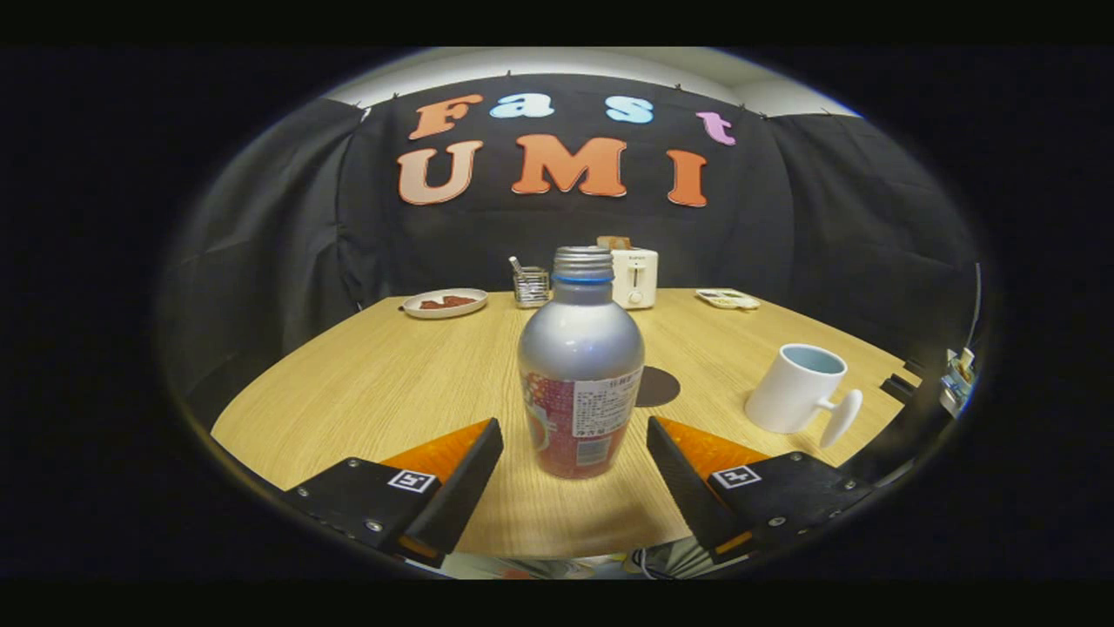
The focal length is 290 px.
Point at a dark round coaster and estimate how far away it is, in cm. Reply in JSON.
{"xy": [658, 385], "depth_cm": 27.2}
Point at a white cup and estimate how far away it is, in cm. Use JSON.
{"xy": [796, 387], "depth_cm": 14.9}
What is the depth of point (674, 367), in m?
0.306
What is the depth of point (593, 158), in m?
0.618
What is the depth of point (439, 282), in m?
0.766
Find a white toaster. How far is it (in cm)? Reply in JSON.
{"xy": [634, 277], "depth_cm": 54.8}
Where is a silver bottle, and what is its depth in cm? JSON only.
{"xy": [580, 365], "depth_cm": 11.9}
